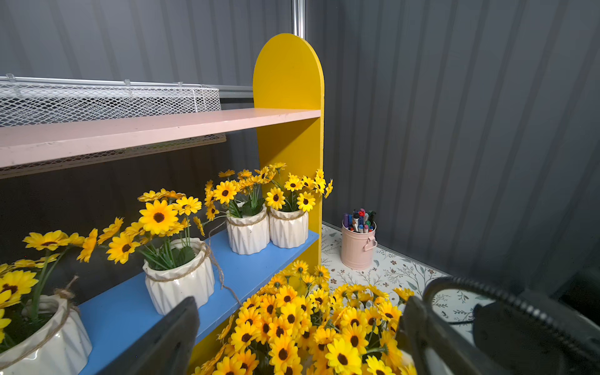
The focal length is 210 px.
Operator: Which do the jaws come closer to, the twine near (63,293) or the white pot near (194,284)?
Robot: The white pot
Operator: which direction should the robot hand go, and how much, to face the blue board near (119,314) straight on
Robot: 281 millimeters left / 225 millimeters down
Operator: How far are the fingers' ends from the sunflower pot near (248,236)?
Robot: Approximately 354 millimeters
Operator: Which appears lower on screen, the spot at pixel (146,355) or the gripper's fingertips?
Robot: The spot at pixel (146,355)
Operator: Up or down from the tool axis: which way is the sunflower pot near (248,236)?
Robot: Down
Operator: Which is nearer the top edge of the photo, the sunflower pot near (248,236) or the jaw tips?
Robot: The sunflower pot near (248,236)
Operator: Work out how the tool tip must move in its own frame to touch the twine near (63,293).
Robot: 284 millimeters left / 132 millimeters down / 108 millimeters forward
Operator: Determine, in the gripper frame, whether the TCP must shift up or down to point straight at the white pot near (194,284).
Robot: Down
